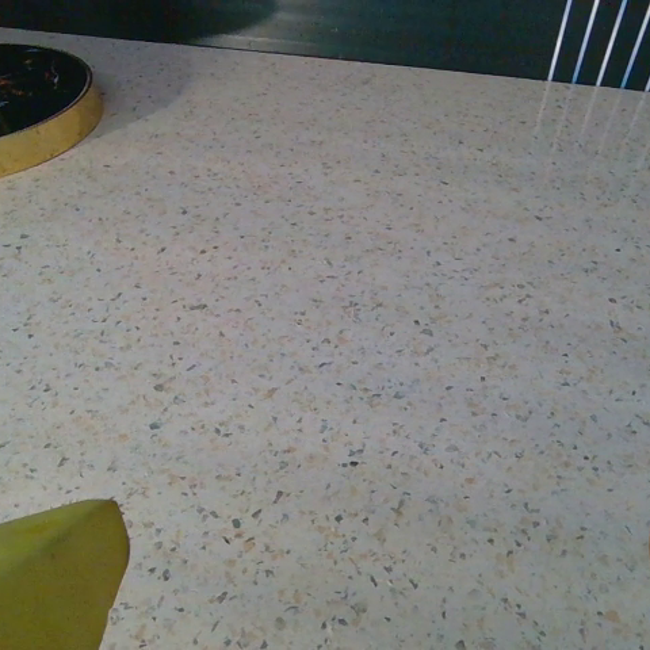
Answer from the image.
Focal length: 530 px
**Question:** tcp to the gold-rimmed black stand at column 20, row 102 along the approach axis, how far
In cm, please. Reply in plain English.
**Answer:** Still 27.6 centimetres.

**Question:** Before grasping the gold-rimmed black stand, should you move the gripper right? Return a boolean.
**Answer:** False

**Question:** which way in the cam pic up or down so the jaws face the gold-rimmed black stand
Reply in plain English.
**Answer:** The gripper should go up.

